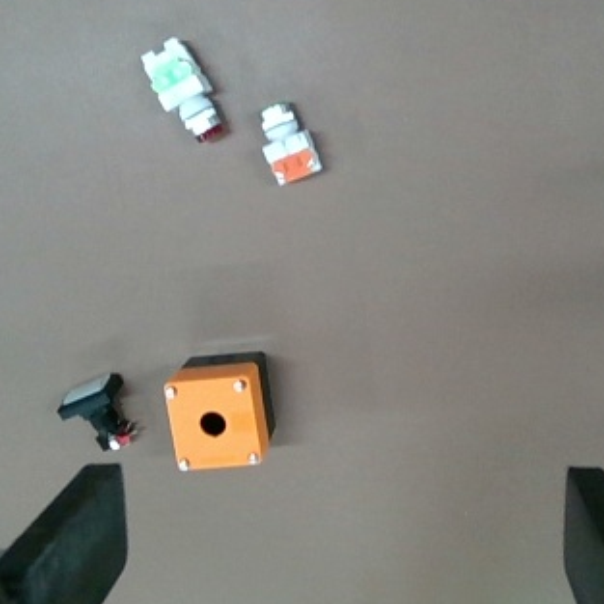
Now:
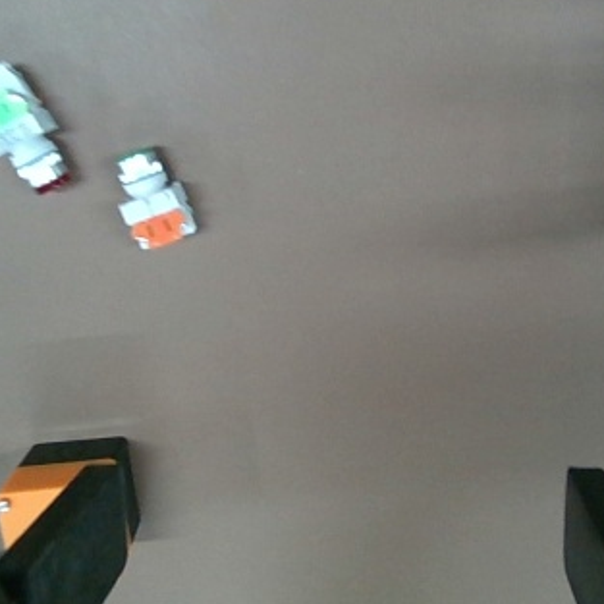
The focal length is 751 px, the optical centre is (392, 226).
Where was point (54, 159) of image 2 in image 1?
[211, 112]
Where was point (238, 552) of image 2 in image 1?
[357, 459]
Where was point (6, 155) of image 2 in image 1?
[176, 109]
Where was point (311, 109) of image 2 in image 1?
[414, 66]
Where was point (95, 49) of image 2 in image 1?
[243, 26]
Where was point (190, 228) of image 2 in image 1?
[317, 166]
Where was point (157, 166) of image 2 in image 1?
[290, 116]
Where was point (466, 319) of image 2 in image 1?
[551, 246]
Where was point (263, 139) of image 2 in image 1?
[375, 93]
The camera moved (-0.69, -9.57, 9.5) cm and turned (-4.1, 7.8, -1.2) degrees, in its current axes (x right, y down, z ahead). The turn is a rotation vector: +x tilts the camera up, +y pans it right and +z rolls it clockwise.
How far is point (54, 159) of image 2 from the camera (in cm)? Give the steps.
Same point in image 1: (211, 112)
Lens distortion: small
With the camera's turn undone = (211, 112) rotated by (4.1, -7.8, 1.2) degrees = (98, 45)
Disparity in y = 45 - 159 = -114 px
Pixels from centre = 45 - 226 = -181 px
Depth = (focal length · move down - pixels from centre · move ahead) / disparity = (751 · (-9.57) - (-181) · 9.5) / (-114) = (-7187.07 - (-1719.5)) / (-114) = -5467.57 / (-114) = 48.0 cm
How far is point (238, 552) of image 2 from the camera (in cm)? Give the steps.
Same point in image 1: (357, 459)
Lens distortion: small
With the camera's turn undone = (357, 459) rotated by (4.1, -7.8, 1.2) degrees = (251, 403)
Disparity in y = 403 - 552 = -149 px
Pixels from centre = 403 - 226 = 177 px
Depth = (focal length · move down - pixels from centre · move ahead) / disparity = (751 · (-9.57) - 177 · 9.5) / (-149) = (-7187.07 - 1681.5) / (-149) = -8868.57 / (-149) = 59.5 cm
